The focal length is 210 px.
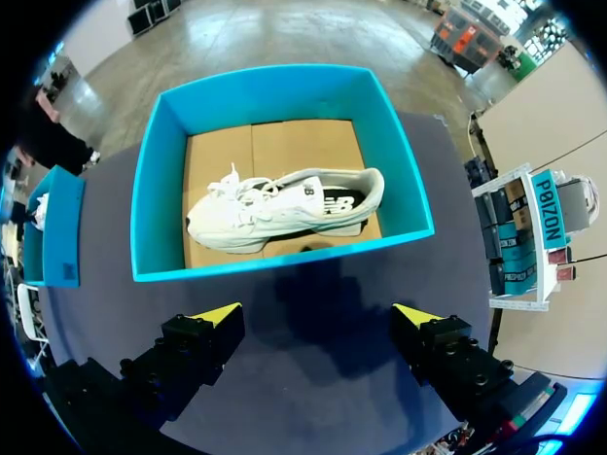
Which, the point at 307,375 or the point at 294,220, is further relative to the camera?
the point at 307,375

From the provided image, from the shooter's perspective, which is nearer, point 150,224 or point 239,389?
point 150,224

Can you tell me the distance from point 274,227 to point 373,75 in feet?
0.985

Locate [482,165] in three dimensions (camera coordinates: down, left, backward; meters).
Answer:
(-0.457, -1.251, -0.991)

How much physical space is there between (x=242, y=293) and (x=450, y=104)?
8.657ft

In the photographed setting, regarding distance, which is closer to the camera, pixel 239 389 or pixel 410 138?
pixel 239 389

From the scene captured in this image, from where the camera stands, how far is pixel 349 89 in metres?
0.310

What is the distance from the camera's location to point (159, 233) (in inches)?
9.62

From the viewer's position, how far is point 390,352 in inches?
12.26

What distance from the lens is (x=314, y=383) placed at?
291 mm

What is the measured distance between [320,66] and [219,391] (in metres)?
0.601

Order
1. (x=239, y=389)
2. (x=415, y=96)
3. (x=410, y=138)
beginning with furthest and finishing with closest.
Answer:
(x=415, y=96) > (x=410, y=138) > (x=239, y=389)

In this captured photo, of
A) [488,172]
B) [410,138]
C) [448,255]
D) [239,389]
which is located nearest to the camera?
[239,389]

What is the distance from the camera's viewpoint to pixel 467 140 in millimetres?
1473

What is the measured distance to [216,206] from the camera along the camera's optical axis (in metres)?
0.259

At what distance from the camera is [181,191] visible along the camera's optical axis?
332 millimetres

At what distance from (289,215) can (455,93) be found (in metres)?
2.941

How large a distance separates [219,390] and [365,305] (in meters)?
0.326

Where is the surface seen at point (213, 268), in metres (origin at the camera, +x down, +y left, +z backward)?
(0.040, 0.090, -0.187)

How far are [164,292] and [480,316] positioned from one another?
2.342ft

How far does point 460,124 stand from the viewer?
150.7 centimetres

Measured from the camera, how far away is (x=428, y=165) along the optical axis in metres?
0.401

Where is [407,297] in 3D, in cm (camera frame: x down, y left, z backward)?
(13.2, -19.4, -33.6)
